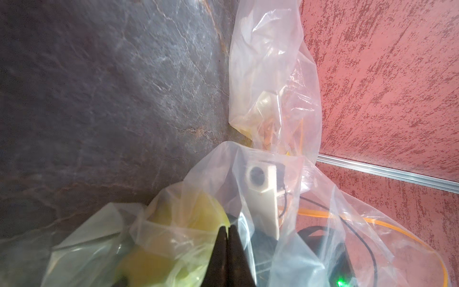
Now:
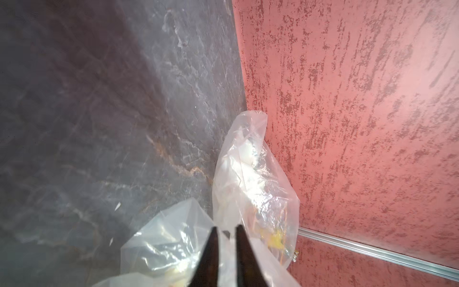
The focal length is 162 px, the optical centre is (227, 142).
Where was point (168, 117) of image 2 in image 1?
out of view
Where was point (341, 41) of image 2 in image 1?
out of view
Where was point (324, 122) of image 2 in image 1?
out of view
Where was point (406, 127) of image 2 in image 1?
out of view
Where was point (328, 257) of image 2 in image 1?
[331, 176]
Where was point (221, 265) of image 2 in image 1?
[256, 139]
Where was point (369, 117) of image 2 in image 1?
out of view
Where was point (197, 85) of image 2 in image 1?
out of view
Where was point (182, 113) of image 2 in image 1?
out of view
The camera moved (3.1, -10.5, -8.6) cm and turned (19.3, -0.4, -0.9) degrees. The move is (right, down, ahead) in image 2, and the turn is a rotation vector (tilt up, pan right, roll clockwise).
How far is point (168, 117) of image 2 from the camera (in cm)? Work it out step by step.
In image 1: out of view, so can't triangulate
Depth by eye: about 19.3 cm
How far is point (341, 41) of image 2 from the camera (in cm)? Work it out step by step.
In image 1: out of view, so can't triangulate
Depth by eye: about 32.8 cm
